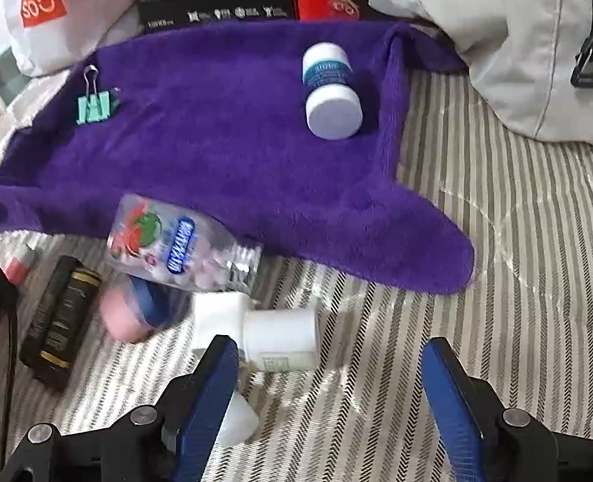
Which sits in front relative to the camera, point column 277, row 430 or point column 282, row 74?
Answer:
point column 277, row 430
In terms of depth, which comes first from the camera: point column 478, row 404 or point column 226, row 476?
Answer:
point column 478, row 404
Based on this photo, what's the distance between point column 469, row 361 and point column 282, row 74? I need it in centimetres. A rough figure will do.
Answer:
26
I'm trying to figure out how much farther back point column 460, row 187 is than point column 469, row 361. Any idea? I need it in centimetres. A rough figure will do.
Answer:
6
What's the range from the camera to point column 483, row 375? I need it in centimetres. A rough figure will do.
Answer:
15
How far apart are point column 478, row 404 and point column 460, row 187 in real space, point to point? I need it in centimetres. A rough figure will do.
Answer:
17
